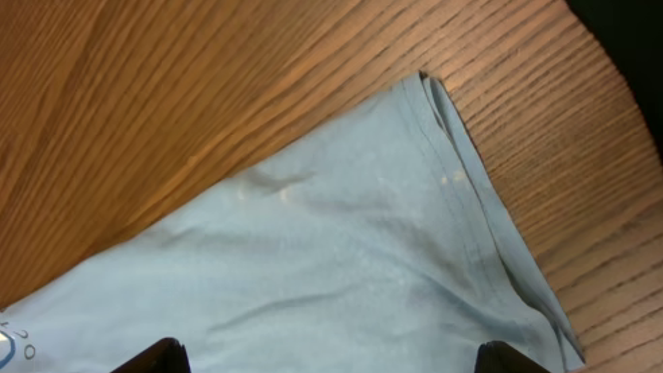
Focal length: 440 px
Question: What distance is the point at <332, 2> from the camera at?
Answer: Roughly 24.0 centimetres.

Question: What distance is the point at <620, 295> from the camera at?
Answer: Roughly 21.1 centimetres.

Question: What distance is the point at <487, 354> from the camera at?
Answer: Roughly 8.7 centimetres.

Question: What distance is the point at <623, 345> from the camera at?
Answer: Roughly 21.4 centimetres.

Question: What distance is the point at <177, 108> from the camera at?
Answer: Roughly 28.8 centimetres.

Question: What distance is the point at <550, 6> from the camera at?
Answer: Roughly 20.3 centimetres.

